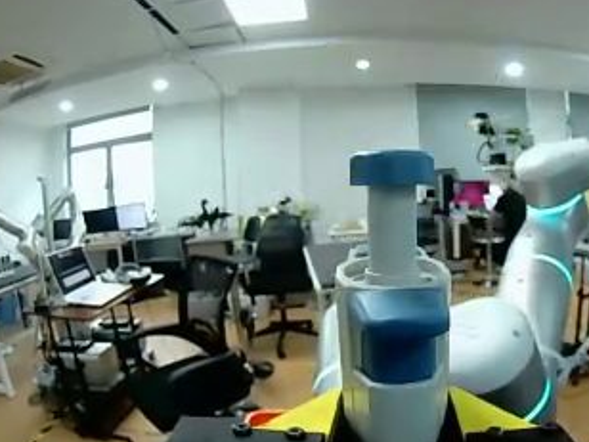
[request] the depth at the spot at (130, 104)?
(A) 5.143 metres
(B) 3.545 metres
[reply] A
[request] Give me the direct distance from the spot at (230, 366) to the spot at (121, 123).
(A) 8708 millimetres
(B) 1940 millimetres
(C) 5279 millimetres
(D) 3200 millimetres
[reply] C
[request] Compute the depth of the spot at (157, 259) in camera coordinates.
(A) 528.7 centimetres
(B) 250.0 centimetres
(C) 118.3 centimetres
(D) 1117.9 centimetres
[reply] A
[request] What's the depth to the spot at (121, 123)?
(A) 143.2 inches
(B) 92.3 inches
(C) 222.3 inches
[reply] C
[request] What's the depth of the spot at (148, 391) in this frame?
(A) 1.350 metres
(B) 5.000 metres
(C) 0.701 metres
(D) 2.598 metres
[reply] A
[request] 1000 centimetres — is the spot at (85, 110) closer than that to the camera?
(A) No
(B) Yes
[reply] B
